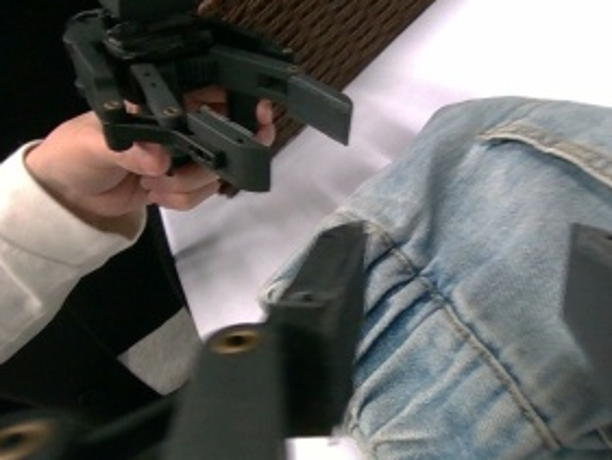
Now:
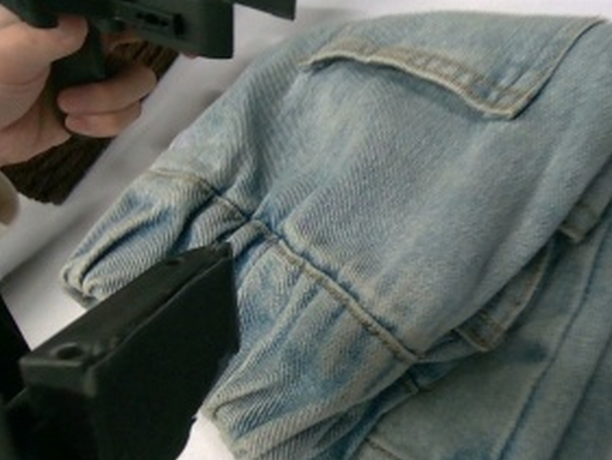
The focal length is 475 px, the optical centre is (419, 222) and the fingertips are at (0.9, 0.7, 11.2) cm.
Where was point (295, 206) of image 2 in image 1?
[462, 274]
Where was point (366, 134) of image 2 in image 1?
[540, 224]
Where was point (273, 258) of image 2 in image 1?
[441, 321]
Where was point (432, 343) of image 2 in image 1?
[576, 437]
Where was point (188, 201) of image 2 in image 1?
[372, 251]
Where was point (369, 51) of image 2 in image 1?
[548, 142]
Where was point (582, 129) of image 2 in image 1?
out of view
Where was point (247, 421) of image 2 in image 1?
out of view
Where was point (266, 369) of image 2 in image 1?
[426, 422]
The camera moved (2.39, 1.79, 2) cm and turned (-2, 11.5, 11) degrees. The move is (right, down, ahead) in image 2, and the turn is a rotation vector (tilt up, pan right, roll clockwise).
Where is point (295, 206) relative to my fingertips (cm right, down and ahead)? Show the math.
Same point in image 1: (462, 274)
Lens distortion: small
Corrected for the turn = (462, 274) rotated by (2, -11.5, -11) degrees = (374, 257)
Shift in x = 374 − 295 = 79 px
Pixels from centre = 374 − 419 = -45 px
Depth = (focal length × move right − pixels from centre × move ahead) ÷ shift = (475 × 2.39 − (-45) × 2) ÷ 79 = (1135.25 − (-90)) ÷ 79 = 1225.25 ÷ 79 = 15.5 cm
Right of the camera = (x − centre x) × depth ÷ focal length = (295 − 419) × 15.5 ÷ 475 = -4.0 cm
Down from the camera = (y − centre y) × depth ÷ focal length = (206 − 222) × 15.5 ÷ 475 = -0.5 cm
Offset = (right, down, depth) − fingertips = (-4.0, -0.5, 15.5) − (0.9, 0.7, 11.2) = (-4.9, -1.2, 4.3) cm
Is that point where the fingertips would close? no
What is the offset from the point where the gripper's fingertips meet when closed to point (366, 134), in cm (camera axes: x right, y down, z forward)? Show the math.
Same point in image 1: (540, 224)
Lens distortion: small
Corrected for the turn = (540, 224) rotated by (2, -11.5, -11) degrees = (439, 194)
Shift in x = 439 − 366 = 73 px
Pixels from centre = 439 − 419 = 20 px
Depth = (focal length × move right − pixels from centre × move ahead) ÷ shift = (475 × 2.39 − 20 × 2) ÷ 73 = (1135.25 − 40) ÷ 73 = 1095.25 ÷ 73 = 15.0 cm
Right of the camera = (x − centre x) × depth ÷ focal length = (366 − 419) × 15.0 ÷ 475 = -1.7 cm
Down from the camera = (y − centre y) × depth ÷ focal length = (134 − 222) × 15.0 ÷ 475 = -2.8 cm
Offset = (right, down, depth) − fingertips = (-1.7, -2.8, 15.0) − (0.9, 0.7, 11.2) = (-2.6, -3.5, 3.8) cm
Is that point where the fingertips would close? no
